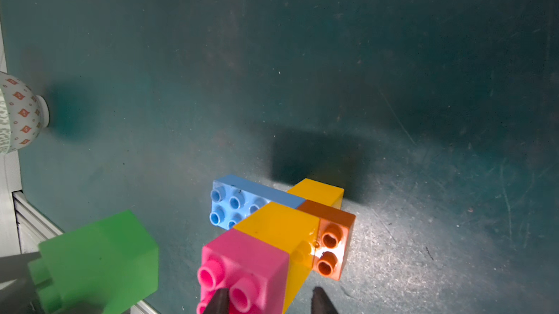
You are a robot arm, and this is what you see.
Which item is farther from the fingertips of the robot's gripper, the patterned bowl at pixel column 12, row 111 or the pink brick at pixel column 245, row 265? patterned bowl
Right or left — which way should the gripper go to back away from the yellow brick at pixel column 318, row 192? left
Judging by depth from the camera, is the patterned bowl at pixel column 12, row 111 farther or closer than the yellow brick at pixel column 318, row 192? farther
